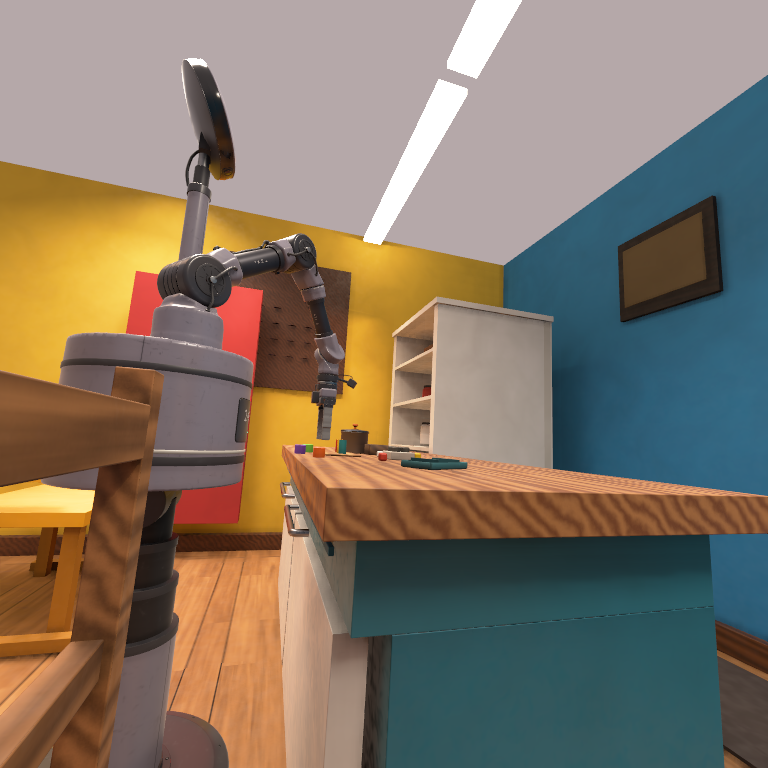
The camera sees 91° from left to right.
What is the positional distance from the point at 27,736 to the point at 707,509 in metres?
0.94

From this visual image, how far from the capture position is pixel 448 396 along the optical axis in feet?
8.03

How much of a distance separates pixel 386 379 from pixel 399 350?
0.35 meters

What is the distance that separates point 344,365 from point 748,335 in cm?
265.7

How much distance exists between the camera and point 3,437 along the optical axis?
0.641 ft

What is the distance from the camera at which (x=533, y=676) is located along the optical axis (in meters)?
0.64

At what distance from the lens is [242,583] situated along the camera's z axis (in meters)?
2.32

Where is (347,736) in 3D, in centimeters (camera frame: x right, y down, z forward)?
(-5.6, 54.3, 58.4)

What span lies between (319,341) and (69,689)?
3.104ft

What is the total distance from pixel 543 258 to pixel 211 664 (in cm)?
367.4

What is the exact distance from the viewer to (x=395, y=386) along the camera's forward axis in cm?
327.6

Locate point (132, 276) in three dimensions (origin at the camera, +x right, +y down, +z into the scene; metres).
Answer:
(-2.020, -0.864, 3.043)

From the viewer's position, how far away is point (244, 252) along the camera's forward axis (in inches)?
37.89

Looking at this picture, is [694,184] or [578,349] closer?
[694,184]

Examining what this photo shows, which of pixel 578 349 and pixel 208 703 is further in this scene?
pixel 578 349

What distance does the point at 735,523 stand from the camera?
70.8 centimetres

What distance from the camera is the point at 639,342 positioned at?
2.45m

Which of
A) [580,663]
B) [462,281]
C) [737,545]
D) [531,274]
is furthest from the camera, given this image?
[462,281]

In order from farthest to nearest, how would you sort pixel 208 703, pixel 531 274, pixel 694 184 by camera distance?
pixel 531 274 → pixel 694 184 → pixel 208 703

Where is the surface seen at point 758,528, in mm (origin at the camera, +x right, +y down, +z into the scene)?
(715, 276, 723)

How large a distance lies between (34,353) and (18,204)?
1162 mm

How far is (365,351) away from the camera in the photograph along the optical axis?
138.63 inches

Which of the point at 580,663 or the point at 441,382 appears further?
the point at 441,382
